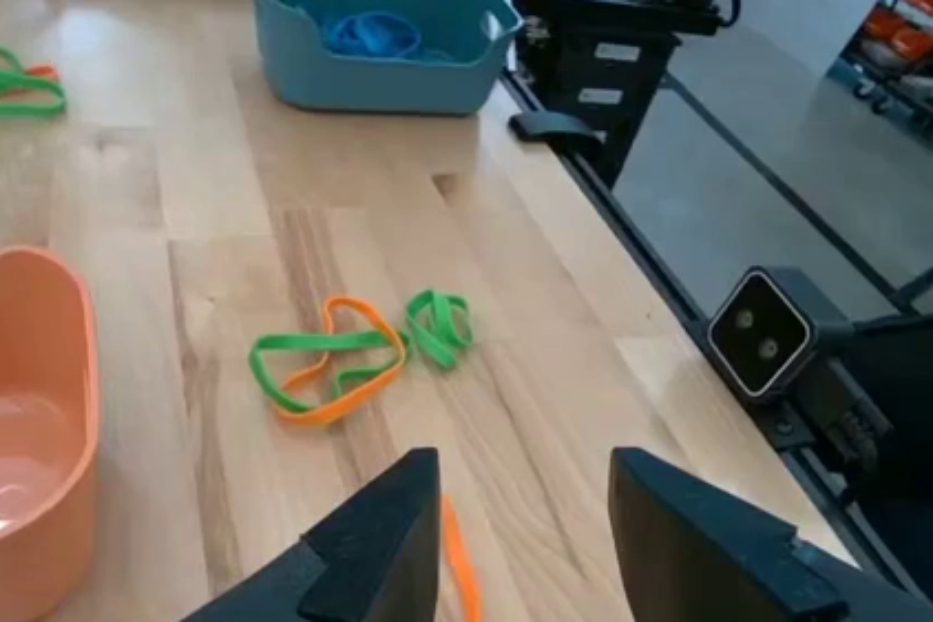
in-plane offset from the tool axis to the blue basket located at <370, 94>: Left by 65 mm, up by 63 mm
